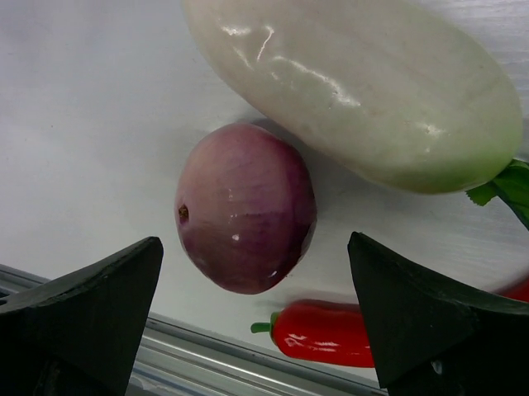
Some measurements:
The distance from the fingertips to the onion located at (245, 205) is 3 cm.
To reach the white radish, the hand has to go right.
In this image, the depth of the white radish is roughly 10 cm.
